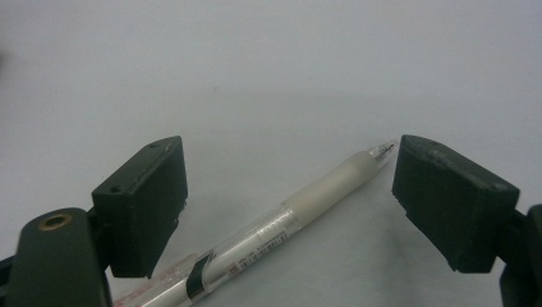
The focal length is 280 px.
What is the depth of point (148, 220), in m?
0.070
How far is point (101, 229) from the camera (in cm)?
6.4
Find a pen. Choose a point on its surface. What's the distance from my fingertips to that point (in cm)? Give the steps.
Where the fingertips would meet: pixel (292, 174), depth ≈ 11.2 cm
Pen: pixel (179, 287), depth ≈ 9.2 cm
Ahead = object depth - fingertip depth = 9.2 - 11.2 = -2.0 cm
Right of the fingertips ≈ -3.9 cm
Down from the fingertips ≈ 3.6 cm
Distance = √(ahead² + right² + down²) = √((-2.0)² + (-3.9)² + 3.6²) = 5.7 cm
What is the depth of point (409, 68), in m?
0.143
